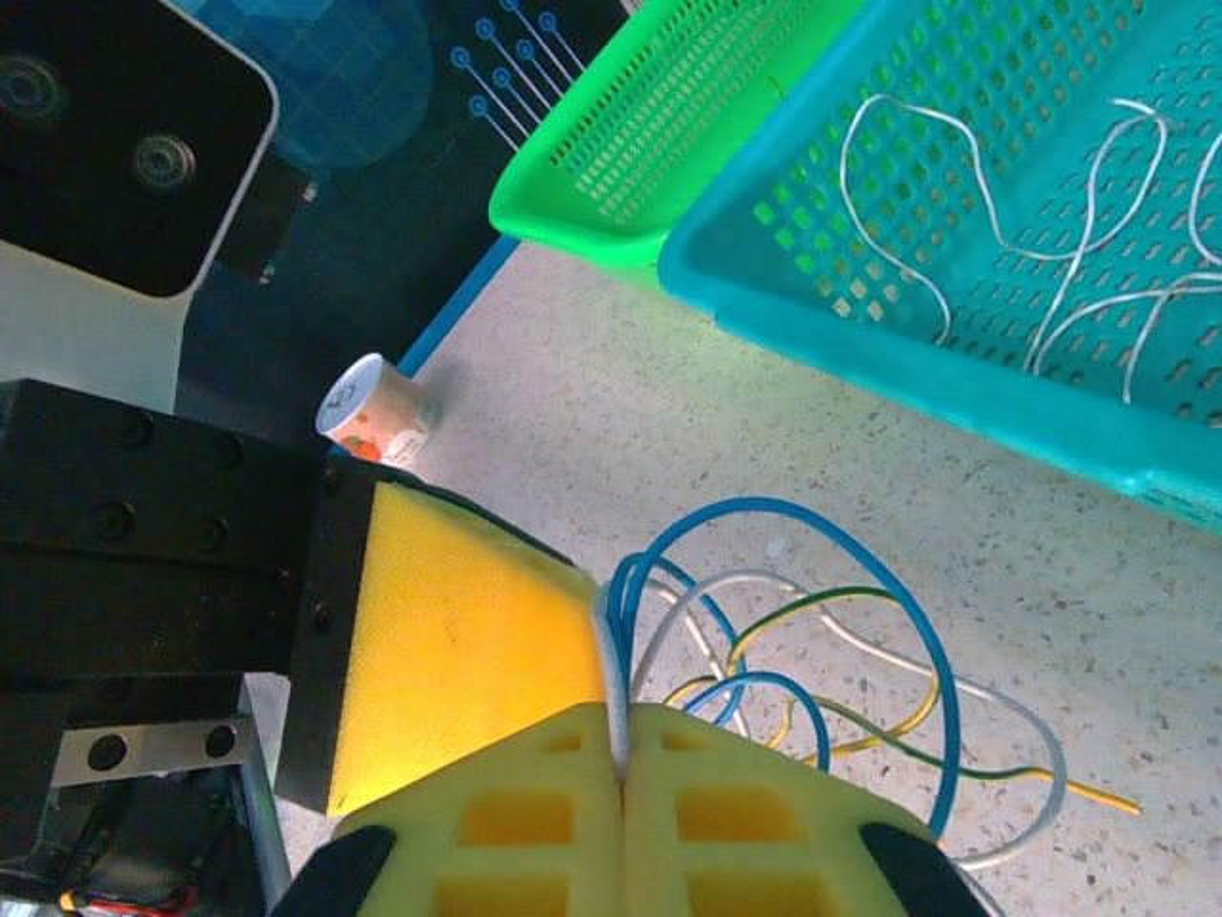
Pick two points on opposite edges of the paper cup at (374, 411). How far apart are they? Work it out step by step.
Actual size ≈ 8.5 cm
Edge pixels: (337, 384), (421, 447)
Size in the image = √((421 - 337)² + (447 - 384)²) = 105 px
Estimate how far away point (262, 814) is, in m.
0.442
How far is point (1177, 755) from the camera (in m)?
0.194
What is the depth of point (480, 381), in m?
0.585
